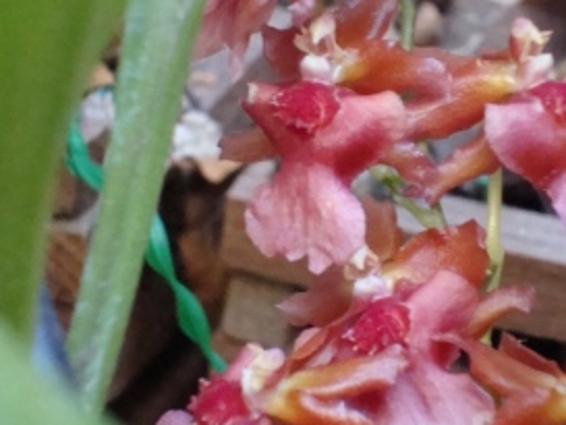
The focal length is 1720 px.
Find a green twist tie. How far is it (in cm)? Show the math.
Location: (152, 256)
Edges: (69, 129), (224, 367)
Size in pixels = sqrt((224 - 69)**2 + (367 - 129)**2) = 284 px
True size ~ 4.7 cm
Depth = focal length * true size / size in pixels = 1720 * 4.7 / 284 = 28.5 cm
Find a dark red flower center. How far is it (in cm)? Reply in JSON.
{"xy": [305, 106], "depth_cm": 19.5}
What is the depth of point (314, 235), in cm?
18.9
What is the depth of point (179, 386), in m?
0.399
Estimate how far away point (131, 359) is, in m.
0.381
